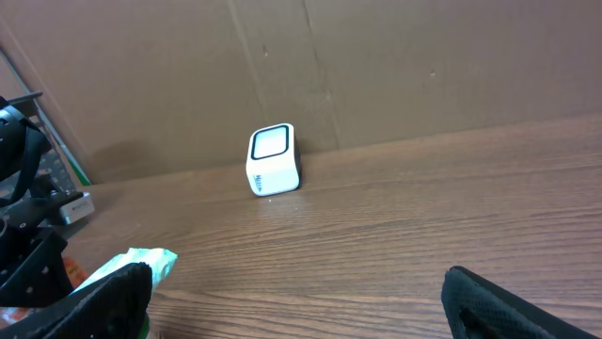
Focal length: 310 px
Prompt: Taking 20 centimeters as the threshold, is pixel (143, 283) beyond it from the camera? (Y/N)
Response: N

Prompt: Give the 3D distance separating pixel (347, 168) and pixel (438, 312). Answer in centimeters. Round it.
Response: About 32 centimeters

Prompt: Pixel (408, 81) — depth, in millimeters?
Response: About 549 millimeters

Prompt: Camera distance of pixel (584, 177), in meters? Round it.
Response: About 0.36 meters

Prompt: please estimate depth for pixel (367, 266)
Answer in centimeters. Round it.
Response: About 34 centimeters

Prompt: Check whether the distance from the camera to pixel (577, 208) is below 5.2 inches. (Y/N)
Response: N

